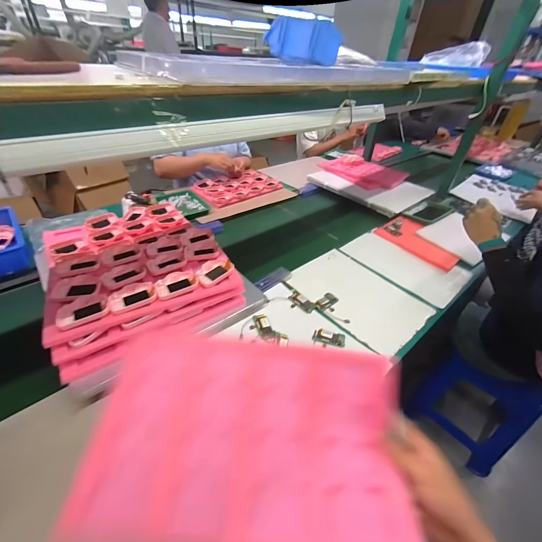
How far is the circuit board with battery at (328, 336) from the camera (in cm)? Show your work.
Edges: (312, 334), (345, 343)
True size ~ 7.7 cm
Size in the image = sqrt((345 - 312)**2 + (343 - 334)**2) = 34 px
Focal length ~ 270 px
Depth = focal length * true size / size in the image = 270 * 7.7 / 34 = 61.1 cm
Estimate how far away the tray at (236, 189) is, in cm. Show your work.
Edges: (199, 196), (275, 179)
True size ~ 35.6 cm
Size in the image = sqrt((275 - 199)**2 + (196 - 179)**2) = 78 px
Depth = focal length * true size / size in the image = 270 * 35.6 / 78 = 123.2 cm
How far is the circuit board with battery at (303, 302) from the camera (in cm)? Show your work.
Edges: (290, 295), (313, 311)
True size ~ 7.3 cm
Size in the image = sqrt((313 - 290)**2 + (311 - 295)**2) = 28 px
Depth = focal length * true size / size in the image = 270 * 7.3 / 28 = 70.4 cm
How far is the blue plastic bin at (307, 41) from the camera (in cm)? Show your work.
Edges: (264, 36), (341, 45)
True size ~ 20.0 cm
Size in the image = sqrt((341 - 264)**2 + (45 - 36)**2) = 78 px
Depth = focal length * true size / size in the image = 270 * 20.0 / 78 = 69.2 cm
